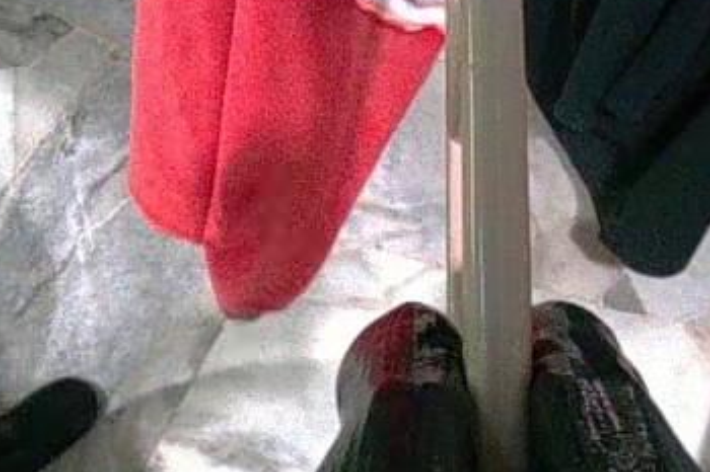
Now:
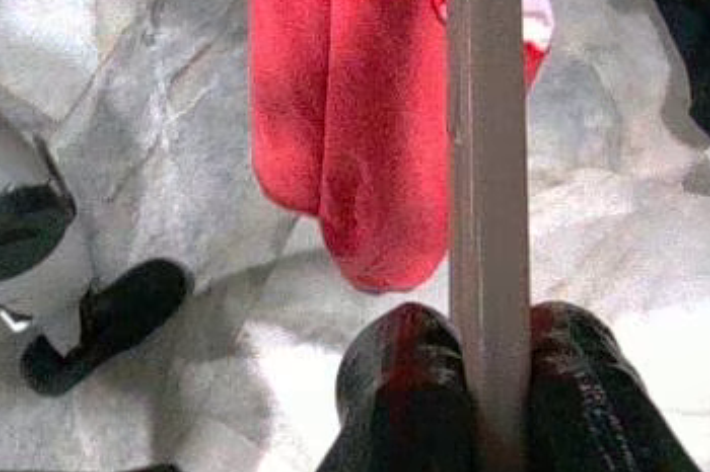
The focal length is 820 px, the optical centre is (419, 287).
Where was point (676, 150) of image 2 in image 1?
[595, 268]
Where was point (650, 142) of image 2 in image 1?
[570, 259]
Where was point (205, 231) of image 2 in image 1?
[120, 348]
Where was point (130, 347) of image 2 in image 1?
out of view
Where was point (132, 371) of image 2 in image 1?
out of view
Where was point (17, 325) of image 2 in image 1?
out of view
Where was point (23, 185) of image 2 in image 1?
out of view
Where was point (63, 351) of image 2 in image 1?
out of view
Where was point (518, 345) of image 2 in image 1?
on the gripper
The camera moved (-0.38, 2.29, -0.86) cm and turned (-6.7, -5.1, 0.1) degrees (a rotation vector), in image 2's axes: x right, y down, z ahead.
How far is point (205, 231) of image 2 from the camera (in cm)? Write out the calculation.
In image 1: (120, 348)
Lens distortion: small
Corrected for the turn = (120, 348) rotated by (6.7, 5.1, -0.1) degrees = (201, 252)
Shift in y = 252 − 231 = 21 px
Pixels from centre = 252 − 287 = -35 px
Depth = (focal length × move down − pixels from centre × move ahead) / shift = (820 × 2.29 − (-35) × (-0.86)) / 21 = (1877.8 − 30.1) / 21 = 1847.7 / 21 = 88.0 cm
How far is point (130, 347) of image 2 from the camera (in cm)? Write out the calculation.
In image 1: out of view, so can't triangulate
Depth ≈ 84.0 cm
